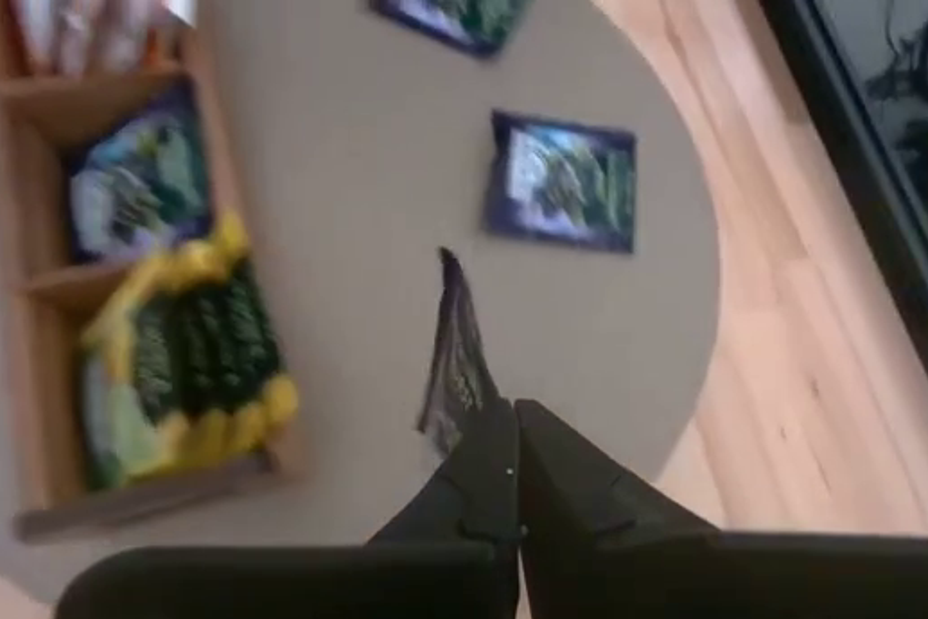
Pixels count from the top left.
- How far should the jaws open to grab the dark navy square tea sachet @ [560, 189]? A rough figure will do. Don't use digits.
- Seven centimetres
